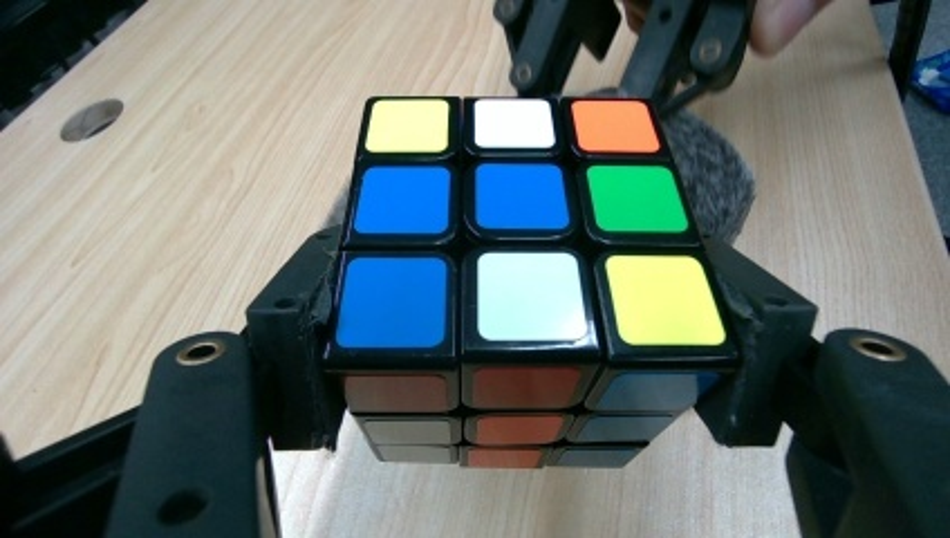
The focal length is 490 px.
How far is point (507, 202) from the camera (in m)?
0.089
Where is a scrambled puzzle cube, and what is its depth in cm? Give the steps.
Position in the image: (529, 344)
Endpoints: (340, 280), (716, 285)
Apparent span = √((716 - 340)² + (285 - 280)²) = 376 px
Actual span ≈ 6.3 cm
Depth = focal length · actual span / apparent span = 490 · 6.3 / 376 = 8.2 cm
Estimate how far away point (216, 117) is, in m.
0.337
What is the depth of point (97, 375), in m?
0.228
